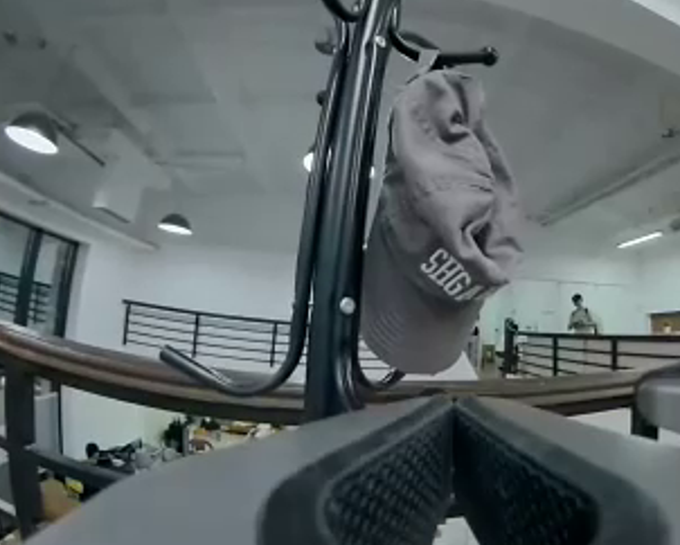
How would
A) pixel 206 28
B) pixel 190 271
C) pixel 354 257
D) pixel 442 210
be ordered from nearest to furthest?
pixel 442 210 < pixel 354 257 < pixel 206 28 < pixel 190 271

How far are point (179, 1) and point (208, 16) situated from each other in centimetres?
26.3

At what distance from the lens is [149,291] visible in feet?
20.367

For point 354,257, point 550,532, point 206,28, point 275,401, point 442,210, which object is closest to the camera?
point 550,532

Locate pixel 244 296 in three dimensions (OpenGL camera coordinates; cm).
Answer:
(-164.1, -41.1, -604.5)

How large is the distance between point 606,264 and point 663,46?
5.266 m

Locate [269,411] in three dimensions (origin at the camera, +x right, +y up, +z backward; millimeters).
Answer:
(-124, -230, -575)

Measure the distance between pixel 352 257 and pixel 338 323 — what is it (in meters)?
0.049

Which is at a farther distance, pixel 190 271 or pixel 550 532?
pixel 190 271

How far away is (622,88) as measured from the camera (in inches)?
82.40

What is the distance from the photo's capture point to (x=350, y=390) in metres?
0.240

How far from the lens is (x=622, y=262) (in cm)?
457.1

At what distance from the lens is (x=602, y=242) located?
4.660 m

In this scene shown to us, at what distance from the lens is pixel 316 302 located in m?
0.253

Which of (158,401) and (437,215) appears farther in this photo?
(158,401)

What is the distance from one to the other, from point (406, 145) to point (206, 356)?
6.530 meters

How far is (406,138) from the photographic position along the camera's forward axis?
8.98 inches

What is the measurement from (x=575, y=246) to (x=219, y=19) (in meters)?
5.853

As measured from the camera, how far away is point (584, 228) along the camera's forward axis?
15.594 ft

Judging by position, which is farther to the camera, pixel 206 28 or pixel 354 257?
pixel 206 28

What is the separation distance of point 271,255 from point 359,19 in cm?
585.1

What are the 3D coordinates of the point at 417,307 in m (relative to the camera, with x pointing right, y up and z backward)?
(0.059, -0.028, -0.259)

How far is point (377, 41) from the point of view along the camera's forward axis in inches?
10.85
